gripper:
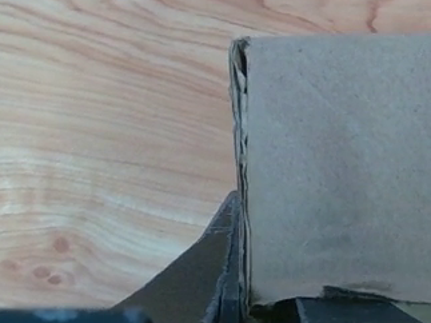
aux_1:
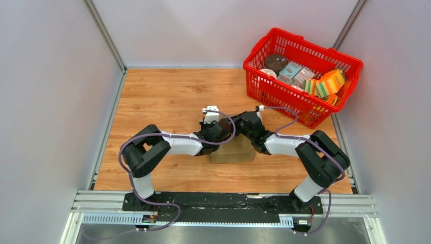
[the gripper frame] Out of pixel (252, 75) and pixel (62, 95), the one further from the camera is pixel (62, 95).
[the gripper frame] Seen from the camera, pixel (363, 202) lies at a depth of 8.9 cm.
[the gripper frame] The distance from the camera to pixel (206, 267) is 9.6 cm.
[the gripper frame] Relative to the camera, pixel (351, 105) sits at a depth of 9.4 cm.
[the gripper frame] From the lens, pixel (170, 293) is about 8.6 cm away.
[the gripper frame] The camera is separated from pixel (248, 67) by 10.1 cm.
